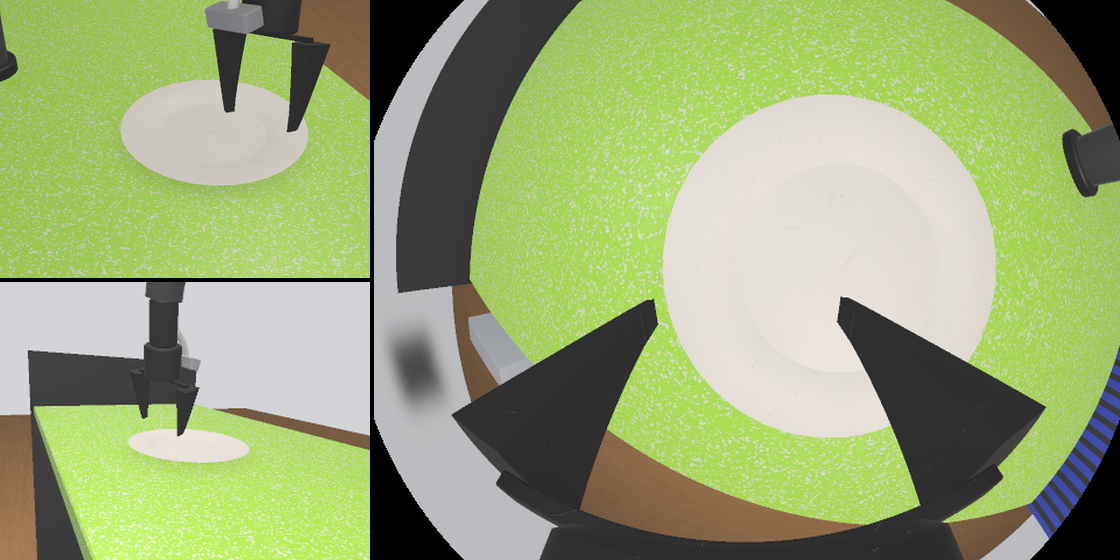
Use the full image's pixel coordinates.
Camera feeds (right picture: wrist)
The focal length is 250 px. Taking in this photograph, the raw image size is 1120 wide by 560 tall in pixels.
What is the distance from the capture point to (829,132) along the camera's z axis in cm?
14.3

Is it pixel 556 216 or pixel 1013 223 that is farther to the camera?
pixel 556 216

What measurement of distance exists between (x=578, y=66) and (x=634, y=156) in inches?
9.35

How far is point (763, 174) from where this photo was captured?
0.157 m

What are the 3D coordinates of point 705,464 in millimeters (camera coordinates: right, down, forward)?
(-41, 182, 197)

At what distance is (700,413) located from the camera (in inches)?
7.53

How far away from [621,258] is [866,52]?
290 millimetres

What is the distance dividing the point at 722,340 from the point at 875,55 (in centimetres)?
27.6

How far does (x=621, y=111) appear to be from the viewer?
7.28 inches

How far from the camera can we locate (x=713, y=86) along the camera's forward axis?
0.166 m

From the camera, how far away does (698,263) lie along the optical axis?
0.168 meters

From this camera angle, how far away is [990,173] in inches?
4.88

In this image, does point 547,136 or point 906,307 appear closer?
point 906,307

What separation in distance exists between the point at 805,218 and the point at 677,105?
0.490 feet

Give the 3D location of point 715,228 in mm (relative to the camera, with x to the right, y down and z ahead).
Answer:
(-22, -35, 165)

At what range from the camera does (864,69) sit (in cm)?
13.9

